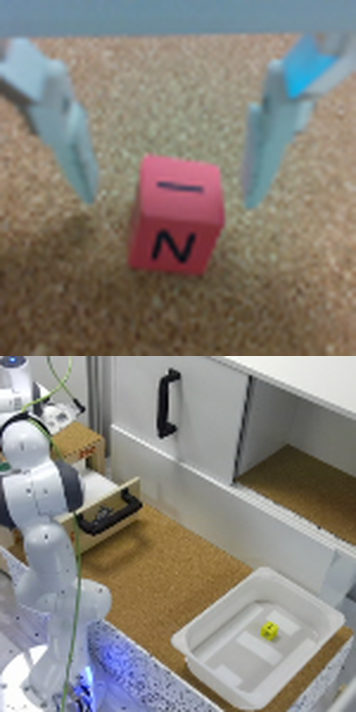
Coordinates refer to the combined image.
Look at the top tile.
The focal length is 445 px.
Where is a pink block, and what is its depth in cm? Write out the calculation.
Pixel: (179, 222)
Edges: (172, 268), (184, 162)
Size in the image = sqrt((184 - 172)**2 + (268 - 162)**2) = 107 px
True size ~ 4.5 cm
Distance from the camera = focal length * true size / size in the image = 445 * 4.5 / 107 = 18.7 cm
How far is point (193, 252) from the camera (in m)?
0.18
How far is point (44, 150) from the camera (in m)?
0.23
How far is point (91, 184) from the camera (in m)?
0.18
